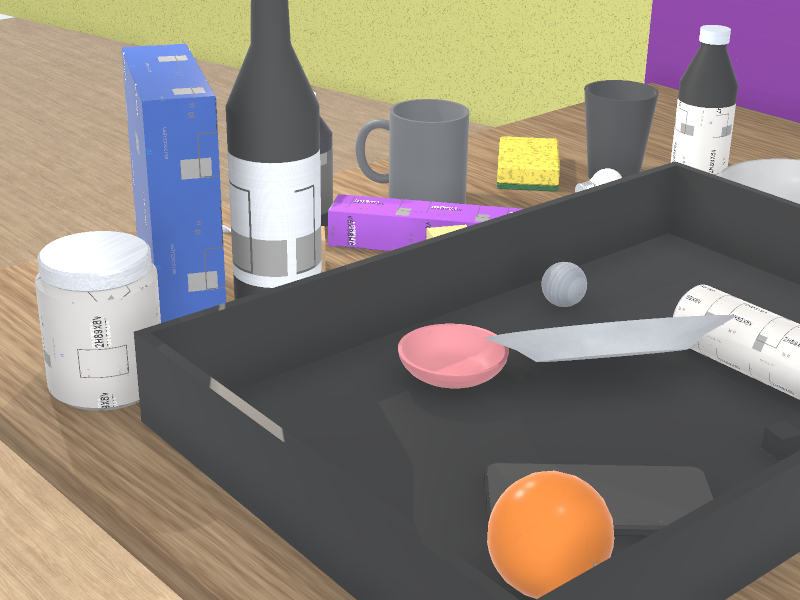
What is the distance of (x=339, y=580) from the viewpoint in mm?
778

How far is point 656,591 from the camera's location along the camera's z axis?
715 millimetres

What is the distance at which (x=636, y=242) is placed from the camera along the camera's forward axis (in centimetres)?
125.3

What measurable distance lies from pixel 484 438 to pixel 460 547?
132 millimetres

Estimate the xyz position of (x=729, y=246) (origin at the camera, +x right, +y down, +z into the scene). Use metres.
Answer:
(0.317, -0.051, 1.227)

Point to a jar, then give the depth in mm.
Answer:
(95, 316), 921 mm

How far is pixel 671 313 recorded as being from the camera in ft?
3.669

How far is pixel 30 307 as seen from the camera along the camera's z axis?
1117 millimetres

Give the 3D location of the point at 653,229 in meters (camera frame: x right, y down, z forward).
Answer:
(0.251, -0.070, 1.264)

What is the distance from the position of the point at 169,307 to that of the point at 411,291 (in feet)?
0.659

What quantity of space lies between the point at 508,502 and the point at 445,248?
374 mm

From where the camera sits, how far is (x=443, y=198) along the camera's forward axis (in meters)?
1.312

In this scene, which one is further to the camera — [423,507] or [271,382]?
[271,382]

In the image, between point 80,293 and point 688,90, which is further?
point 688,90

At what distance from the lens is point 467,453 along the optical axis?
2.986 ft

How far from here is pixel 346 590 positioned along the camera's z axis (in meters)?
0.775

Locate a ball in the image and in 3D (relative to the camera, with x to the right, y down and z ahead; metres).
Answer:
(564, 284), at (0.142, -0.013, 1.103)

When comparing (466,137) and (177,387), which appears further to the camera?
(466,137)

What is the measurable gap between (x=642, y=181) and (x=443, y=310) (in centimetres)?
25.9
